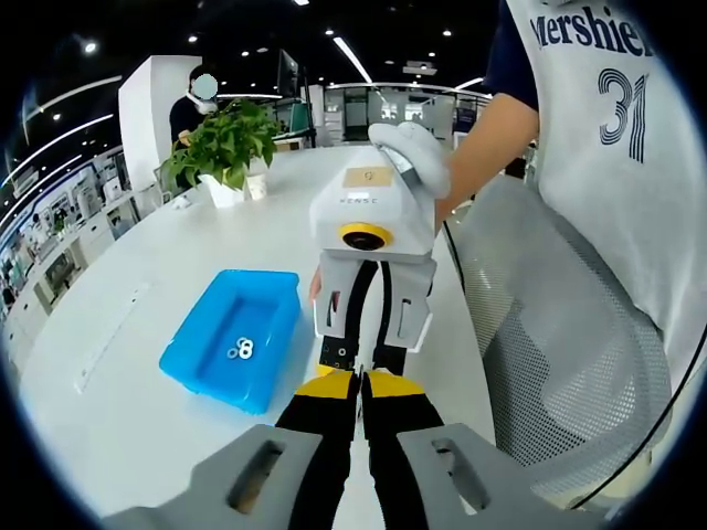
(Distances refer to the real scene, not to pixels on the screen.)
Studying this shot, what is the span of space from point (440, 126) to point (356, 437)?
6515mm

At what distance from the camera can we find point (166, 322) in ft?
0.872

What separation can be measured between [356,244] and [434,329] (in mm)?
188

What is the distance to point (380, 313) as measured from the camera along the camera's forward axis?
0.290m

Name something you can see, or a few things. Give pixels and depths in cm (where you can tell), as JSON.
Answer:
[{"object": "potted plant", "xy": [227, 145], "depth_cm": 46.8}, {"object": "blue container", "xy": [200, 346], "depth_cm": 22.4}, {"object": "grey mesh chair", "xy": [574, 366]}]

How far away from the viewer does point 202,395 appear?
18.6 cm

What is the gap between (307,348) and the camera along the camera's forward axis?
0.816 feet

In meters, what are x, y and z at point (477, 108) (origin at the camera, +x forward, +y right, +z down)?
(4.466, 3.139, -4.148)

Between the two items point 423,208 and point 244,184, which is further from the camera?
point 244,184

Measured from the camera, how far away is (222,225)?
1.742 feet

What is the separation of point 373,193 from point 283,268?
0.982 ft

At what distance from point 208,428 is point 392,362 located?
20.0 centimetres

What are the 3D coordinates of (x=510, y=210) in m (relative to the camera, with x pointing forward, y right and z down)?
(0.292, 0.232, -0.086)

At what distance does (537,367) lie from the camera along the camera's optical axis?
179 mm

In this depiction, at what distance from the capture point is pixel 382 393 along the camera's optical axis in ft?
0.288

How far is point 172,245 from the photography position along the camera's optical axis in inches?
18.42

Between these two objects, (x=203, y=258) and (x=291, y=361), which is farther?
(x=203, y=258)

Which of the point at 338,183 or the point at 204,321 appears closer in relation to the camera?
the point at 338,183
